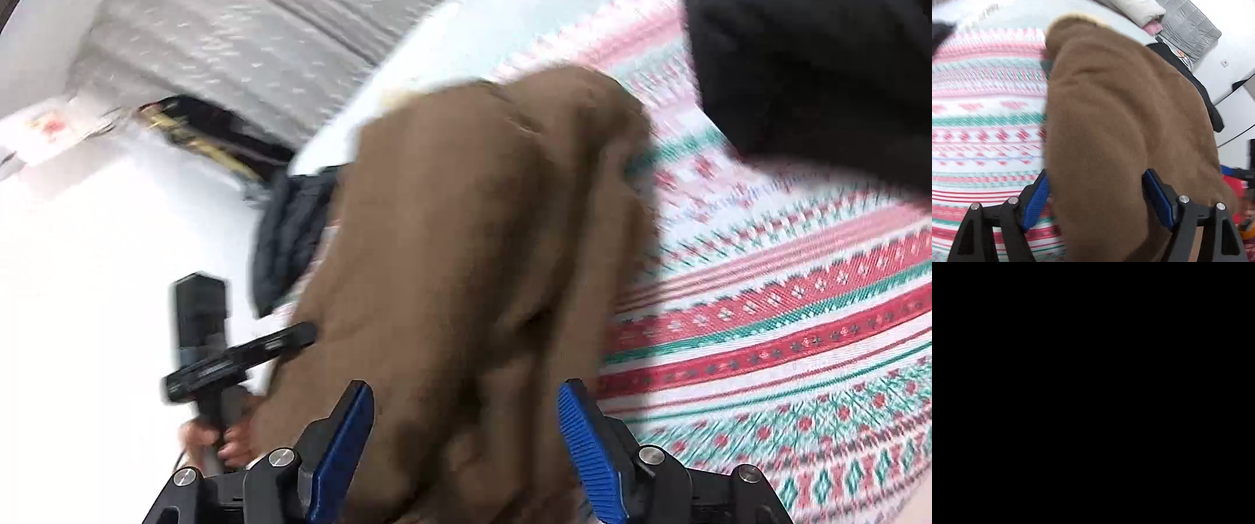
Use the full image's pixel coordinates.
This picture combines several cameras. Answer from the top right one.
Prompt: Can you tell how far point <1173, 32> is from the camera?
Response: 115.2 centimeters

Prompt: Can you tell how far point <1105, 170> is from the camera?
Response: 9.4 centimeters

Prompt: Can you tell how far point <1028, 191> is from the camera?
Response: 7.9 centimeters

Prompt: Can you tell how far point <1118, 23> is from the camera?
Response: 78.9 centimeters

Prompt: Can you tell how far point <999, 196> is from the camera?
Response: 11.9 centimeters

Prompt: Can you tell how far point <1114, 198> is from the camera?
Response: 8.7 centimeters

